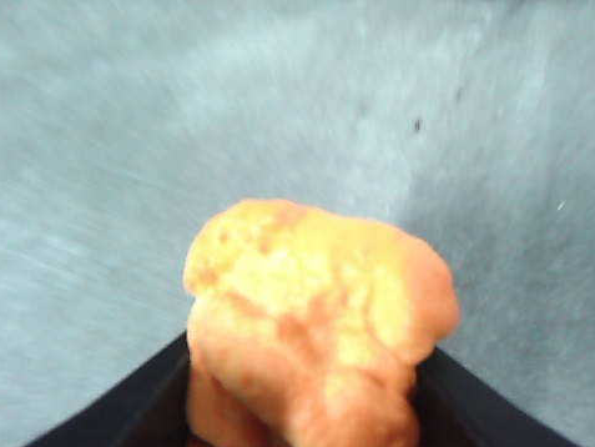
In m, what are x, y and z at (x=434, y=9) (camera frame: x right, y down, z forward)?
(0.062, -0.096, 0.251)

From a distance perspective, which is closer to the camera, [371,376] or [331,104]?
[371,376]

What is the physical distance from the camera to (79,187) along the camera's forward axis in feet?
0.860

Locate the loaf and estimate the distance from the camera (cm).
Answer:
(318, 347), 9.5 cm

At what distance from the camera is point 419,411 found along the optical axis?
0.102 meters

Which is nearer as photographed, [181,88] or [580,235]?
[580,235]

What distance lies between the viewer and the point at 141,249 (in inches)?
9.75

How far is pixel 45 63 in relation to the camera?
286 mm

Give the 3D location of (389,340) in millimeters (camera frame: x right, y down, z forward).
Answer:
(16, 20, 96)

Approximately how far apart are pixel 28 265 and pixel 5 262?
0.012 meters

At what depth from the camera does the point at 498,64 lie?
238 millimetres

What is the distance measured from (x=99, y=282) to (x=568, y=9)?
0.234 metres

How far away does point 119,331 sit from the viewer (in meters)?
0.240

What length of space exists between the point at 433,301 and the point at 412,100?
6.26 inches

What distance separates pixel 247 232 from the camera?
10.3cm

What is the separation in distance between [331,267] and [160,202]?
0.169m

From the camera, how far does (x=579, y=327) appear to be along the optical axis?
20.6cm

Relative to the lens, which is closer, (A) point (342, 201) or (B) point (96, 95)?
(A) point (342, 201)
